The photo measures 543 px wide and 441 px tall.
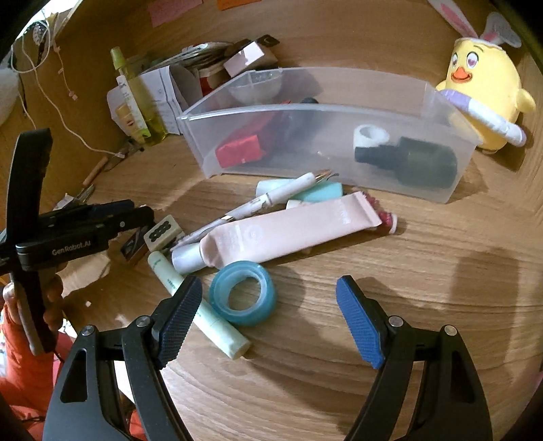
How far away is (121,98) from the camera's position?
281 mm

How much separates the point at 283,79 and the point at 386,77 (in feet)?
0.466

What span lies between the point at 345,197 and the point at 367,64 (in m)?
0.312

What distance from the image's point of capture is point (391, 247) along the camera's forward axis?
13.2 cm

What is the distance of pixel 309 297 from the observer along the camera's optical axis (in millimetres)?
125

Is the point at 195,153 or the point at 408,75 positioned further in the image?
the point at 408,75

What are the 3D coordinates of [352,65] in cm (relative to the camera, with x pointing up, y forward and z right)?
(28.6, 27.0, 15.1)

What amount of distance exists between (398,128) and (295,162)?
92 mm

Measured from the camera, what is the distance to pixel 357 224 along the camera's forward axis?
12.6cm

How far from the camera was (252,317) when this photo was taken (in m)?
0.110

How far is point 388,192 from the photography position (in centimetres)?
16.3

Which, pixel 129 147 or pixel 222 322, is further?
pixel 129 147

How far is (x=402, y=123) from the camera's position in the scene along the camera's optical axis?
0.351 ft

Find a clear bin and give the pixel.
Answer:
[339, 112]

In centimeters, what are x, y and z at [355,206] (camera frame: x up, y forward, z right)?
(1.3, 13.4, 6.0)

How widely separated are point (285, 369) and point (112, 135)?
540 mm

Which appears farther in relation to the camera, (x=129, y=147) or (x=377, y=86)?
(x=129, y=147)

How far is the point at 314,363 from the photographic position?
0.099 metres
